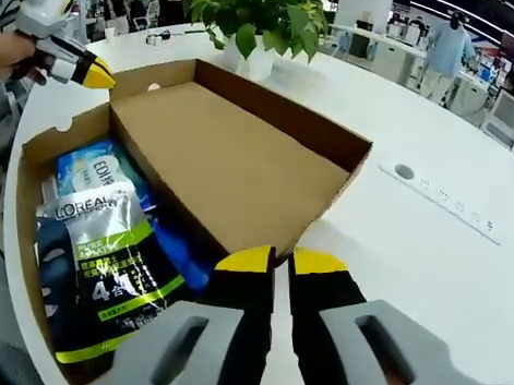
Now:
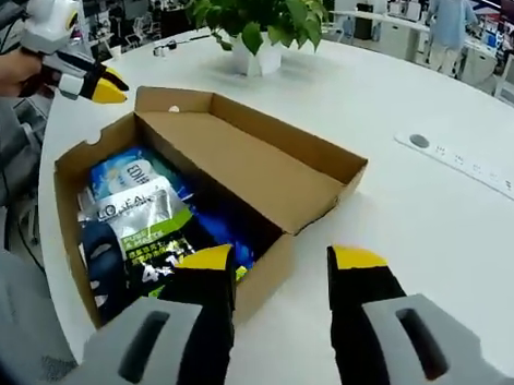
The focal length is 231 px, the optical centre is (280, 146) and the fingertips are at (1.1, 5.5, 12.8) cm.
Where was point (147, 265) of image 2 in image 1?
[99, 281]
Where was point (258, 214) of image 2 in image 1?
[214, 241]
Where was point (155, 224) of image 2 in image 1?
[113, 234]
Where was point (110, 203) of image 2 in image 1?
[70, 202]
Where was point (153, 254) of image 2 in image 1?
[106, 269]
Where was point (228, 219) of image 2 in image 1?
[189, 242]
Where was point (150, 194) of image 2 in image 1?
[111, 198]
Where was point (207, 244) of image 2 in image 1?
[164, 268]
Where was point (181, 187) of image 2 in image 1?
[145, 195]
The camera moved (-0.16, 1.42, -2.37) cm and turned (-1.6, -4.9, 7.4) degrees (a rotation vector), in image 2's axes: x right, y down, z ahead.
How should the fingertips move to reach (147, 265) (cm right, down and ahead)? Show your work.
In image 1: (99, 281)
Lens distortion: too large to triangulate
Depth: about 13.8 cm
Right of the camera: about -10.2 cm
Down from the camera: about 9.1 cm
From the fingertips = (right, down, depth) - fingertips = (-10.2, 9.1, 13.8) - (1.1, 5.5, 12.8) = (-11.3, 3.6, 1.0) cm
Between the fingers? no
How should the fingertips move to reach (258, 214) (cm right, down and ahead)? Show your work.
In image 1: (214, 241)
Lens distortion: too large to triangulate
Depth: about 16.2 cm
Right of the camera = (x - centre x) * depth / focal length = (258 - 280) * 16.2 / 231 = -1.5 cm
Down from the camera = (y - centre y) * depth / focal length = (214 - 146) * 16.2 / 231 = 4.8 cm
From the fingertips = (right, down, depth) - fingertips = (-1.5, 4.8, 16.2) - (1.1, 5.5, 12.8) = (-2.6, -0.7, 3.4) cm
Between the fingers? no
